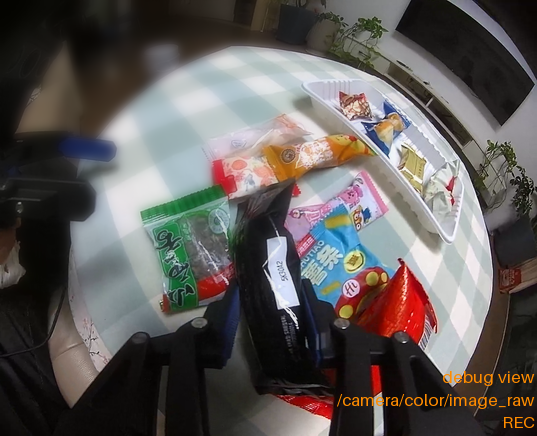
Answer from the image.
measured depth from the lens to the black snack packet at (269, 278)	0.105 meters
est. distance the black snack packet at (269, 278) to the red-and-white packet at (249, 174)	0.089 meters
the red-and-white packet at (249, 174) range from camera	0.158 meters
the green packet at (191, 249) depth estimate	0.123 meters
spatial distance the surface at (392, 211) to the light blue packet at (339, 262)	0.118 meters
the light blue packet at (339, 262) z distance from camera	0.130 meters
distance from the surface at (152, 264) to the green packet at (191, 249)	0.037 meters
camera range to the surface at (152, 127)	0.178 meters
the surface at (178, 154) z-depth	0.170 meters
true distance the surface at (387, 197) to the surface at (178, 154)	0.222 meters
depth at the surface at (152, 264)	0.128 meters
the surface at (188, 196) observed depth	0.136 meters
